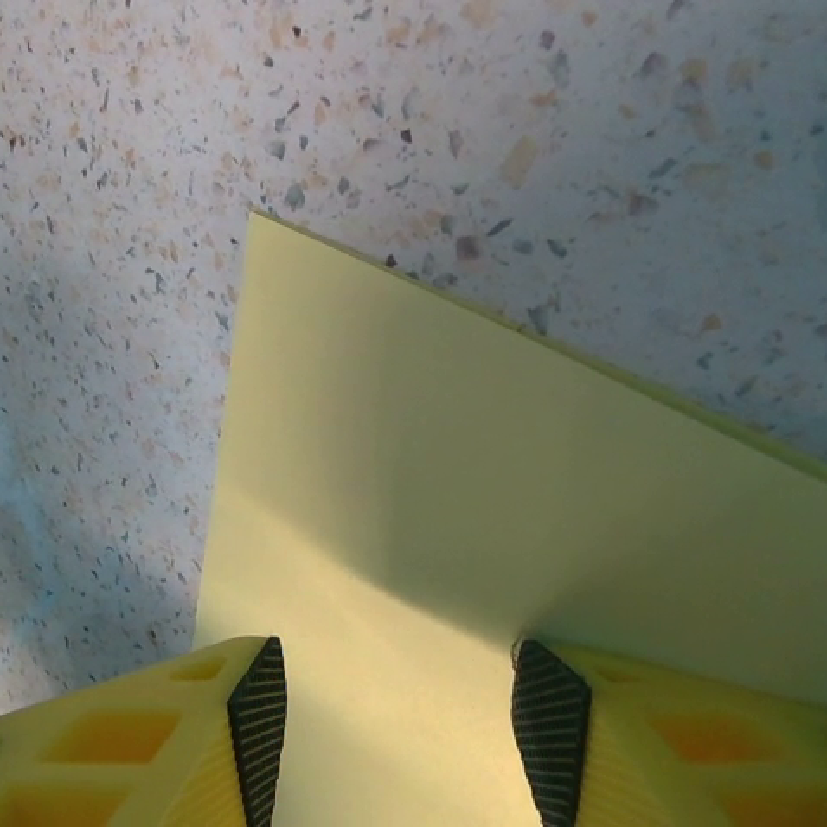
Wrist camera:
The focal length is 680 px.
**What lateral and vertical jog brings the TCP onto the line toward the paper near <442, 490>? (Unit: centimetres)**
right 0.4 cm, up 2.2 cm

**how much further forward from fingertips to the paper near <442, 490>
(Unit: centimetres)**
approx. 1.1 cm

